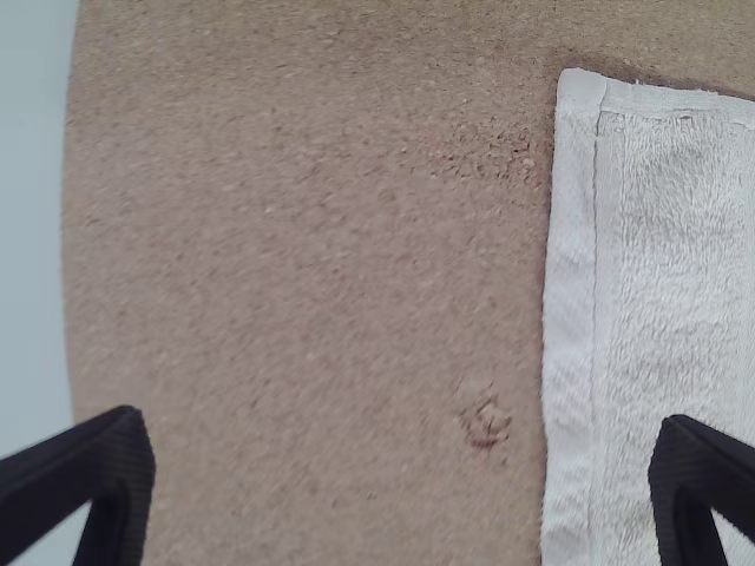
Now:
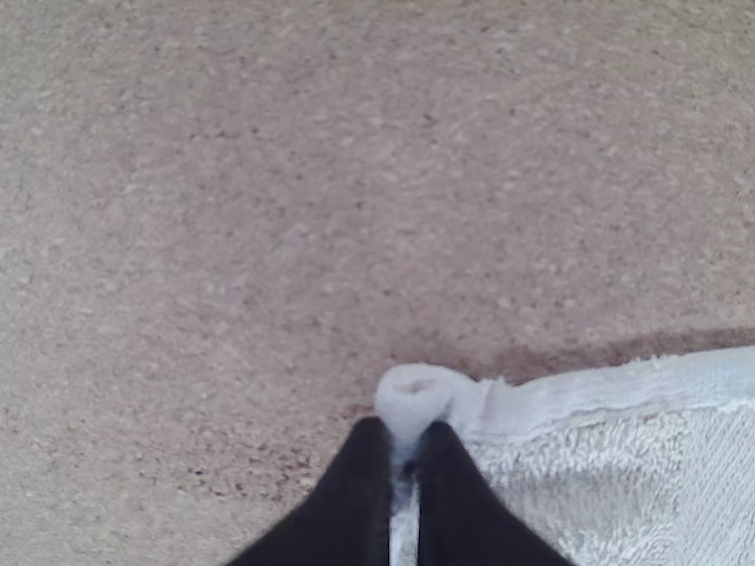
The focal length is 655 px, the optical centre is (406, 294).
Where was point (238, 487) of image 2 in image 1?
[479, 168]
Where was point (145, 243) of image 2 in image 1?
[435, 13]
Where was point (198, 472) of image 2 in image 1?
[450, 158]
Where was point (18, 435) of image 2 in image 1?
[283, 149]
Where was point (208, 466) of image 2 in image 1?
[459, 152]
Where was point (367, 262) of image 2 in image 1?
[561, 32]
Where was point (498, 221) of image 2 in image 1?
[619, 21]
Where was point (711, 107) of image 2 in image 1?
out of view
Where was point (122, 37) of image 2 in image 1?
out of view
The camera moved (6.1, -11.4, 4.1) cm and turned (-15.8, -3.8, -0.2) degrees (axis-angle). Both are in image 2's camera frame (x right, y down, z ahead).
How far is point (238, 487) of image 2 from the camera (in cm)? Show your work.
Same point in image 1: (479, 168)
Lens distortion: too large to triangulate
Estimated depth ~ 11.2 cm
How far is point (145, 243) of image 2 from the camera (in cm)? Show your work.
Same point in image 1: (435, 13)
Lens distortion: too large to triangulate
Estimated depth ~ 9.8 cm
